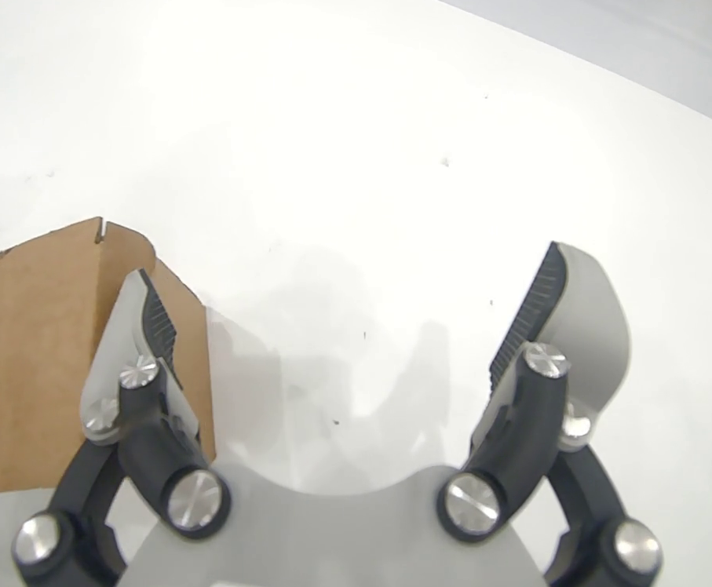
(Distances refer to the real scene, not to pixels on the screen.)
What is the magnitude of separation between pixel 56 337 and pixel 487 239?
23.3 cm

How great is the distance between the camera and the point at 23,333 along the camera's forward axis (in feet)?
0.37

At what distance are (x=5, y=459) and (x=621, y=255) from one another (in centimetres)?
32.3

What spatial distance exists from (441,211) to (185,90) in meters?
0.23

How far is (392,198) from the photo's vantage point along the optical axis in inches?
10.00

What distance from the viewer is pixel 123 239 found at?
13.5 cm

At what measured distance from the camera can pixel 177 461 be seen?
2.84 inches

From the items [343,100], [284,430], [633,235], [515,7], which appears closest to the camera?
[284,430]

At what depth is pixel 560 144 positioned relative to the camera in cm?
28.4

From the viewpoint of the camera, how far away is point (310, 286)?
227mm

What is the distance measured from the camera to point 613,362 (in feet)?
0.26

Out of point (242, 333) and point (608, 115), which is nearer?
point (242, 333)

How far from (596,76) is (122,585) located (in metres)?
0.43

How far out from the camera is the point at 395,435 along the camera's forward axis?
0.20 m

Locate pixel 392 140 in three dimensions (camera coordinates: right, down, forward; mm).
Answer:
(31, -116, 274)

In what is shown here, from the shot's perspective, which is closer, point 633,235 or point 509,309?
point 509,309

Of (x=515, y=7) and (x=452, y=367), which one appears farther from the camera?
(x=515, y=7)

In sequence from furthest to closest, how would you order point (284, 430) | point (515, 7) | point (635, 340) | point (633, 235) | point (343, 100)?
1. point (515, 7)
2. point (343, 100)
3. point (633, 235)
4. point (635, 340)
5. point (284, 430)

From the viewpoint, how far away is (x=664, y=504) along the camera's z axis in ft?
0.65

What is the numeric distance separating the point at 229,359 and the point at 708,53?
7.266 feet

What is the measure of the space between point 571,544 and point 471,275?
0.17 m

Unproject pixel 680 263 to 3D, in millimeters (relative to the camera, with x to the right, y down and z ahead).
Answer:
(215, -20, 252)

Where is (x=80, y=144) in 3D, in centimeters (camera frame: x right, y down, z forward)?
(-20.2, -10.9, 24.9)
